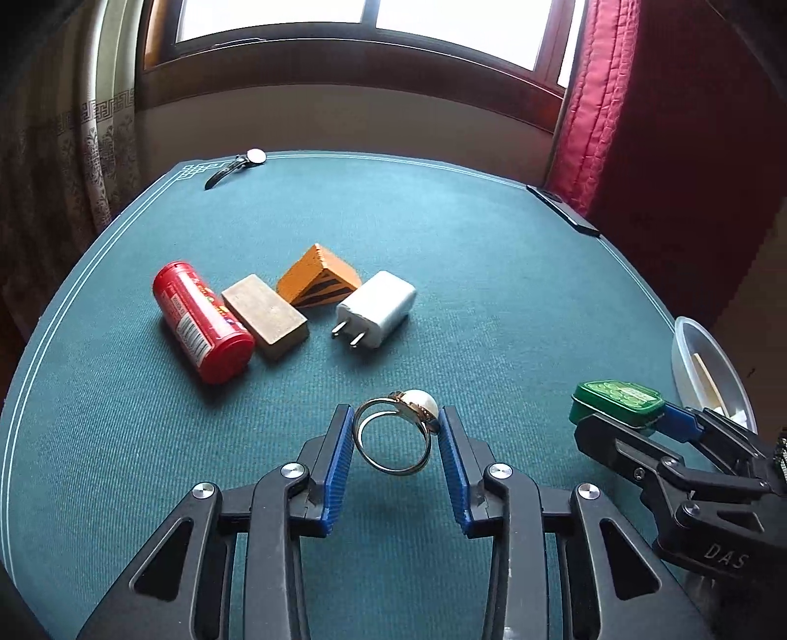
Starting above the barcode label located at 195,343, does the gripper need to move right in the image to reach the white charger located at 381,303?
yes

Of right or left, which half of the picture lacks the barcode label located at 195,343?
right

